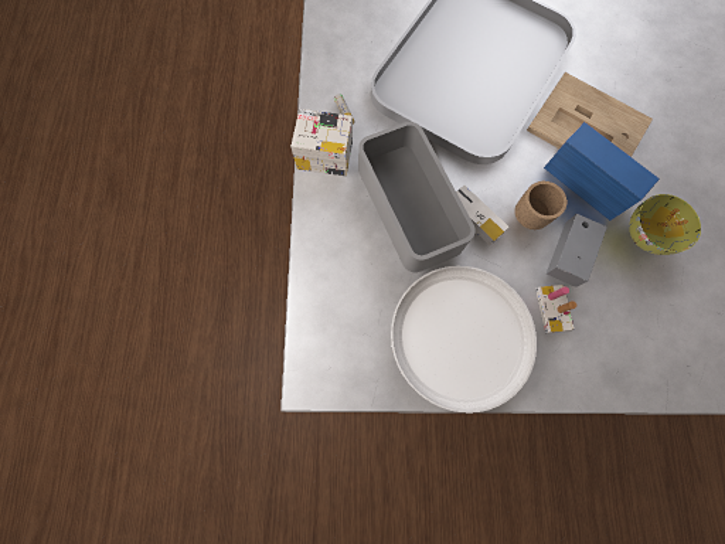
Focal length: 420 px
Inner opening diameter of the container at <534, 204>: 4.6 centimetres
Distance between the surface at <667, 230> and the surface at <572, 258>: 16.6 centimetres
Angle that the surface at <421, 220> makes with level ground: 0°
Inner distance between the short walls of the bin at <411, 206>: 17.7 centimetres
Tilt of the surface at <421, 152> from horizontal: 87°
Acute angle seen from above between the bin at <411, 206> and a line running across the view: 67°
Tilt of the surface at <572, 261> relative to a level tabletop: 1°
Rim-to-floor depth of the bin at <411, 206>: 5.3 centimetres
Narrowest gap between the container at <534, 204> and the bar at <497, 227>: 2.6 centimetres
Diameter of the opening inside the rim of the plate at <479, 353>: 18.2 centimetres
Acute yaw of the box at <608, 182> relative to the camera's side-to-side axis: 44°
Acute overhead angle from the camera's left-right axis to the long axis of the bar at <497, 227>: 48°
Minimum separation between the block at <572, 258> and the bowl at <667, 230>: 3.5 centimetres
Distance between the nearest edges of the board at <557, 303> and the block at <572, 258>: 0.7 centimetres
